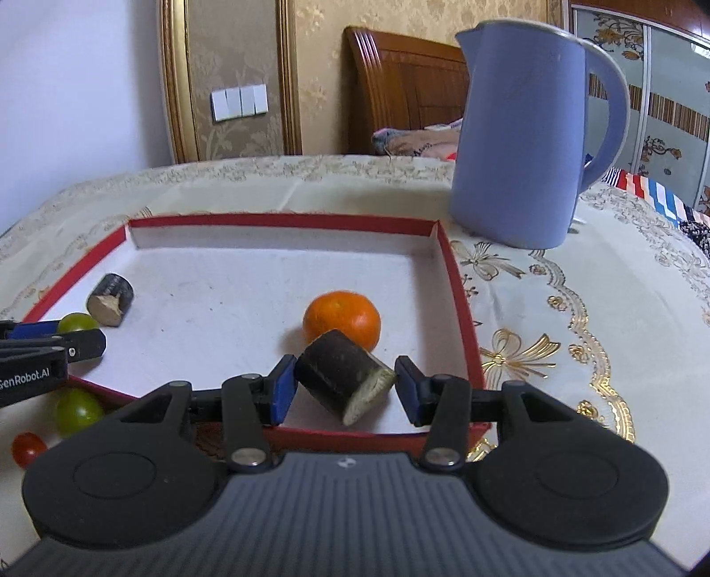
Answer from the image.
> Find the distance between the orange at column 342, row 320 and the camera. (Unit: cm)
17.3
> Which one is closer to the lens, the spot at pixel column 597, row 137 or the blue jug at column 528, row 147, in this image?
blue jug at column 528, row 147
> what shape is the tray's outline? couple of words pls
rectangular
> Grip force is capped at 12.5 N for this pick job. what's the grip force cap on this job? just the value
12.5 N
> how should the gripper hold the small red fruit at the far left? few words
gently, light grip to avoid squashing
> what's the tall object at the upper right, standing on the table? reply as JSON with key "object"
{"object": "jug"}
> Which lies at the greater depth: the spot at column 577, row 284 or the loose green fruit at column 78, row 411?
spot at column 577, row 284
